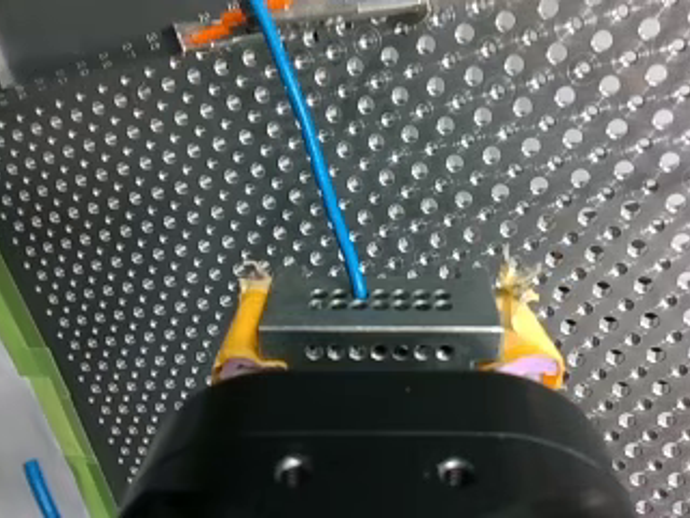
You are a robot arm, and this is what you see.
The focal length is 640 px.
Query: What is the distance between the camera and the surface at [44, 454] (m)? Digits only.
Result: 0.607
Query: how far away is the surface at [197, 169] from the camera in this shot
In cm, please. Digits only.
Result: 40.5
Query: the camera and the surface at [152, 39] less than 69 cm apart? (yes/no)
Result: yes
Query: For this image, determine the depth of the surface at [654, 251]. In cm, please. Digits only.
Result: 31.0
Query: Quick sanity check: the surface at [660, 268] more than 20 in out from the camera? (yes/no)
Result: no
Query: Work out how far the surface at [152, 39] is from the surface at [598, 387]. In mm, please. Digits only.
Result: 322
